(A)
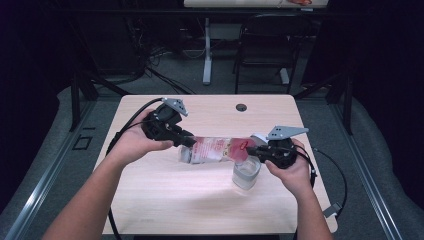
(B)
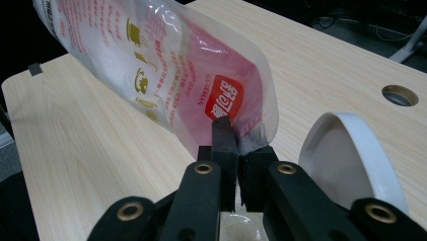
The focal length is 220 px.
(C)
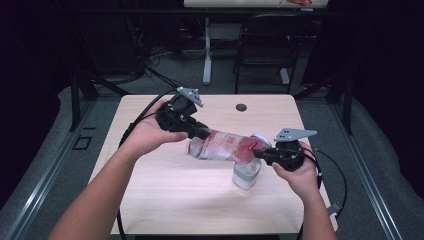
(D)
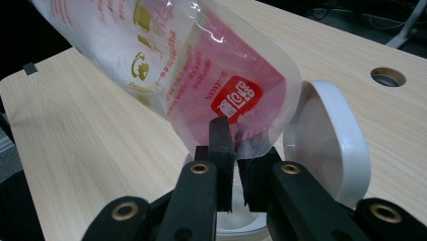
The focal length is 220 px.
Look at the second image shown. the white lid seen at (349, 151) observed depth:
112 millimeters
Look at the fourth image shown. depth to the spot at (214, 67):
104 millimeters
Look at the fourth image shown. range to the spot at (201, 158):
86 millimeters
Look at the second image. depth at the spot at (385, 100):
345 millimeters
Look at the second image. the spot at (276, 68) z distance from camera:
413 millimeters
